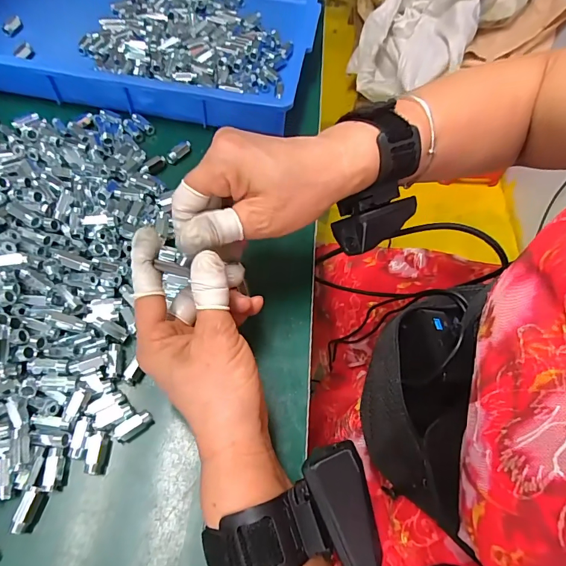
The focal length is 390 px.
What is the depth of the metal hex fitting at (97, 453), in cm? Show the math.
Edge pixels: (100, 432), (95, 476)
Actual size ≈ 3.0 cm
Size in the image = √((100 - 95)² + (476 - 432)²) = 44 px
Distance from the camera = focal length × actual size / size in the image = 390 × 3.0 / 44 = 26.6 cm
